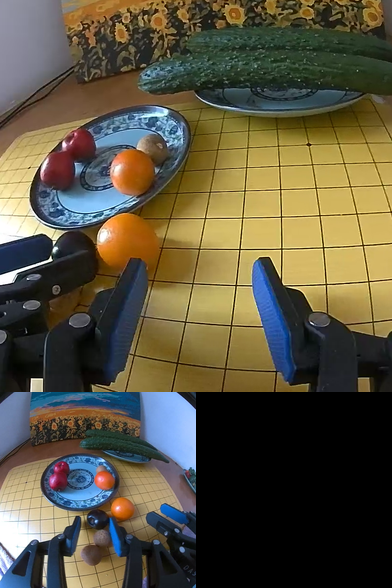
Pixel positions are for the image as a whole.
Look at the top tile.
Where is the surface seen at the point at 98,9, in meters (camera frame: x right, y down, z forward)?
(-0.155, -0.291, 0.364)

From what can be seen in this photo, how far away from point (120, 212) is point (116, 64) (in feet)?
1.054

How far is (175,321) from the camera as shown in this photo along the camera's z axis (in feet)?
0.460

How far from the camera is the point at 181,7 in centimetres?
34.6

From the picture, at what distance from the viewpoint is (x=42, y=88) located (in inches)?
18.58

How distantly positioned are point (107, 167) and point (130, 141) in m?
0.034

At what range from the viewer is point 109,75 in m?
0.421

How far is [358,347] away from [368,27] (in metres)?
0.412

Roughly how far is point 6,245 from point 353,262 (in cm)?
20.2

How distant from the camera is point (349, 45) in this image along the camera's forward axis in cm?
22.3

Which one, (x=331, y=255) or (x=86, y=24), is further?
(x=86, y=24)

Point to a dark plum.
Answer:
(73, 244)

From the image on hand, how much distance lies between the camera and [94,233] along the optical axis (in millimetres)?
192

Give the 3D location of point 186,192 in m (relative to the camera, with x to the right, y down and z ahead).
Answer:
(-0.007, -0.003, 0.201)

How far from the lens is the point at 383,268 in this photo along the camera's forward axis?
12.8 cm

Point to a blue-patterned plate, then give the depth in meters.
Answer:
(51, 211), 0.209 meters

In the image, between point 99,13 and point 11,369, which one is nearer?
point 11,369

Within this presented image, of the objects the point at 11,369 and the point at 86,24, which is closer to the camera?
the point at 11,369

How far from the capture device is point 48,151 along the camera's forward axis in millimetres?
297
